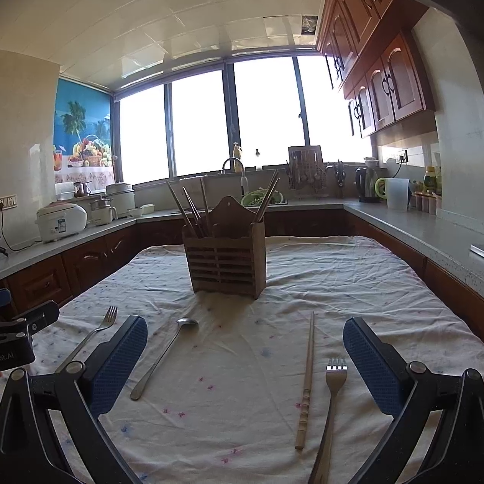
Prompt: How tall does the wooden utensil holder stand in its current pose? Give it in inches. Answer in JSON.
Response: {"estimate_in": 4.6}

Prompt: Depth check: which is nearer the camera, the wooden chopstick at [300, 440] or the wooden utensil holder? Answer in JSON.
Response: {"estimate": "wooden chopstick"}

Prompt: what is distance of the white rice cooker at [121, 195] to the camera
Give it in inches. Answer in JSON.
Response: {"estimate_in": 70.2}

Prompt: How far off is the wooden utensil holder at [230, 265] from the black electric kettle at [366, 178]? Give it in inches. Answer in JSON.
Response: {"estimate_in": 50.5}

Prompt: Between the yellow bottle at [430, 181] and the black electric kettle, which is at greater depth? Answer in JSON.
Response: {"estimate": "black electric kettle"}

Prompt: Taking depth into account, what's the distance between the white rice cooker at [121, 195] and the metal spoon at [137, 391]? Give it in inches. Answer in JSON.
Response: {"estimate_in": 75.6}

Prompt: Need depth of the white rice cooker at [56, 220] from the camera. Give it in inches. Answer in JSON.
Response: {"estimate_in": 42.2}

